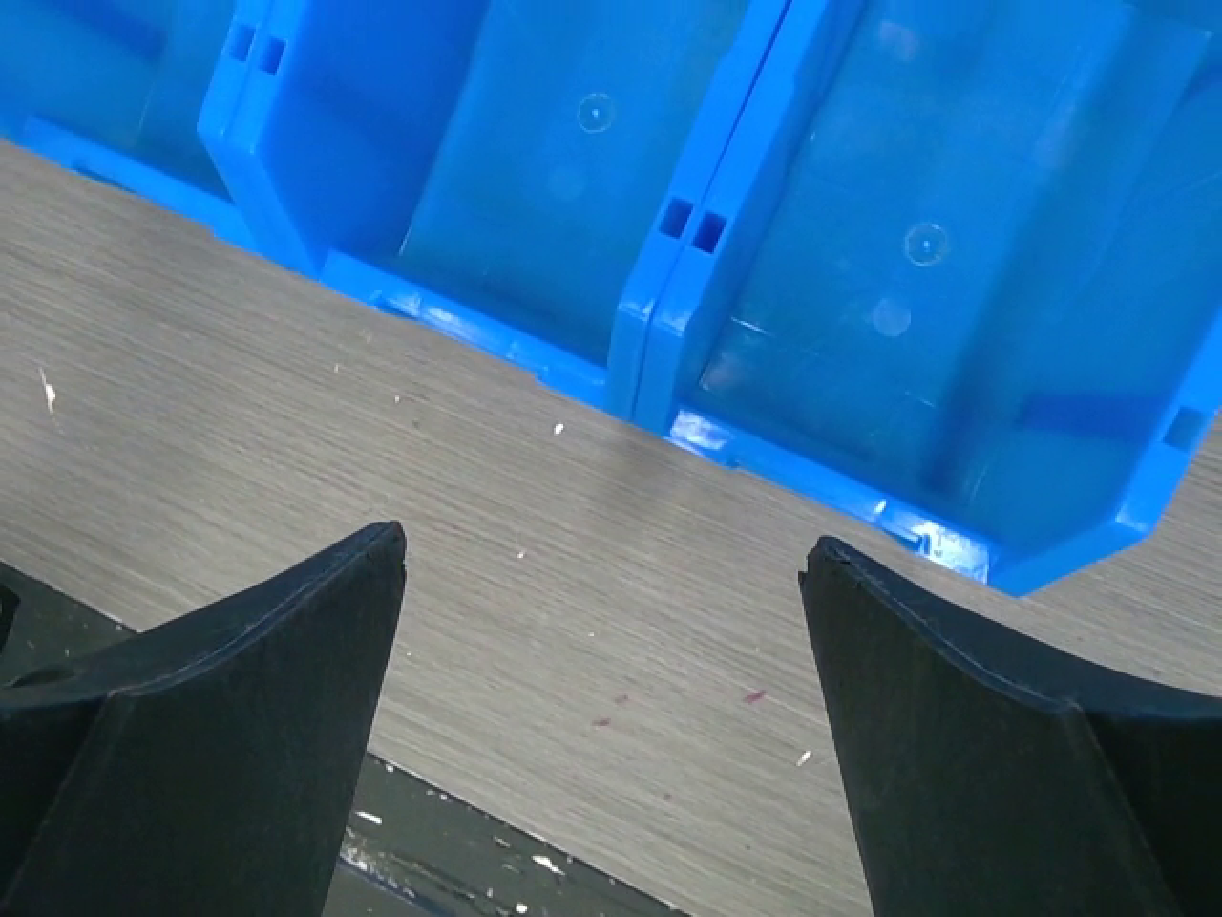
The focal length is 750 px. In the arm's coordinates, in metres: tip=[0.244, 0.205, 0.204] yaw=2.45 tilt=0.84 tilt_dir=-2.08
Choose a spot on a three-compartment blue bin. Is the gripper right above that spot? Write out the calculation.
Three-compartment blue bin: pixel (884, 253)
Spot straight below the gripper: (691, 478)
Gap right in the picture: about 0.079 m
Gap up in the picture: about 0.096 m
Picture right, in the arm's axes = (cos(yaw), sin(yaw)) = (cos(2.45), sin(2.45)) = (-0.770, 0.638)
Picture up, in the arm's axes = (-sin(yaw), cos(yaw)) = (-0.638, -0.770)
Move = gap right * picture right + gap up * picture up = 0.079 * (-0.770, 0.638) + 0.096 * (-0.638, -0.770) = (-0.122, -0.024) m
Target = tip + move = (0.244, 0.205) + (-0.122, -0.024) = (0.122, 0.181) m
Distance to move = sqrt((-0.122)^2 + (-0.024)^2) = 0.124 m
Lined up (within 0.02 m)? 0.124 >= 0.02, so no
